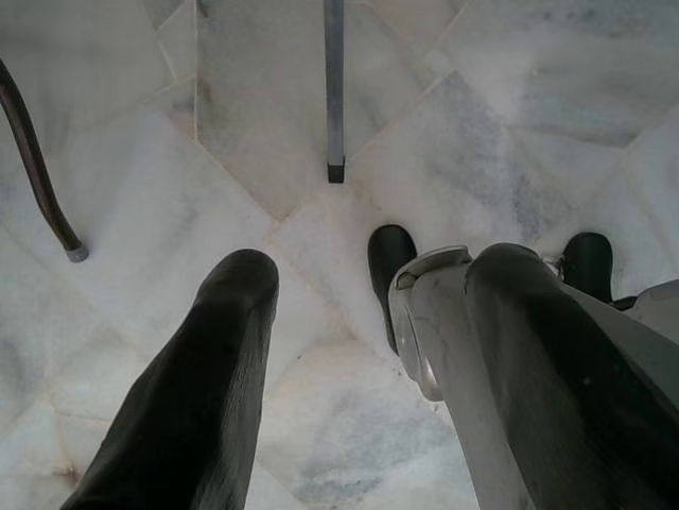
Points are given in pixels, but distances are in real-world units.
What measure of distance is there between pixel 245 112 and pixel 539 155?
0.412 m

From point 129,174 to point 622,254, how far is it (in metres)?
0.700

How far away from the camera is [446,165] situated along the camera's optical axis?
59.1 centimetres

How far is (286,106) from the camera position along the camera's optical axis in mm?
584

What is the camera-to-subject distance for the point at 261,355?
8.8 centimetres

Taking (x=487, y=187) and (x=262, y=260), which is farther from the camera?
(x=487, y=187)

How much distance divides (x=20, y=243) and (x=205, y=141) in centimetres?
29.8

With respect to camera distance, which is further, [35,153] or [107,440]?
[35,153]

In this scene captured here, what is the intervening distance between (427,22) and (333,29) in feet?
0.782

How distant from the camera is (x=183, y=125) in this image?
586 millimetres

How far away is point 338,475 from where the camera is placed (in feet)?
2.032

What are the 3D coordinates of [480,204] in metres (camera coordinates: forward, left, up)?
(0.594, -0.197, 0.075)

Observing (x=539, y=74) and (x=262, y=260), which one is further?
(x=539, y=74)

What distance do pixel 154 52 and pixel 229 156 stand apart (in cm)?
17.4

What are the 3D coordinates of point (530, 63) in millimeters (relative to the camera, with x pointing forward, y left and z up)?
(583, -265, 270)

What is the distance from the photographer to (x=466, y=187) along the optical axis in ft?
1.946

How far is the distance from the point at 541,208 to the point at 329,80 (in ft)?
1.130

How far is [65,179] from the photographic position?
593mm

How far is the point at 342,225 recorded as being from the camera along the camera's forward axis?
0.596 meters

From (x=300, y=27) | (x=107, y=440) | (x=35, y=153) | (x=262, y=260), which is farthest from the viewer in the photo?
(x=300, y=27)

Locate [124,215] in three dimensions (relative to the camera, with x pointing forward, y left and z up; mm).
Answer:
(596, 301, 61)

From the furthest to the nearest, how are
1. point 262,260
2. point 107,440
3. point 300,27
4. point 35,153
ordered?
point 300,27 → point 35,153 → point 262,260 → point 107,440

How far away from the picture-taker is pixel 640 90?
0.586 m
